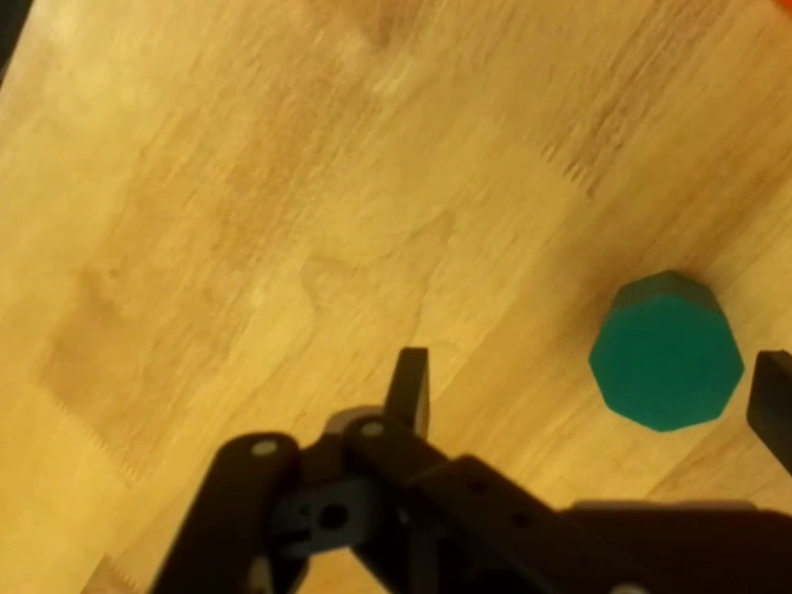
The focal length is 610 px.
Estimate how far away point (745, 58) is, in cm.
17.7
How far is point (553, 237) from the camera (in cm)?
20.2
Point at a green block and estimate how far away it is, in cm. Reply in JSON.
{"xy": [665, 363], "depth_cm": 16.1}
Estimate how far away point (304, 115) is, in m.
0.219
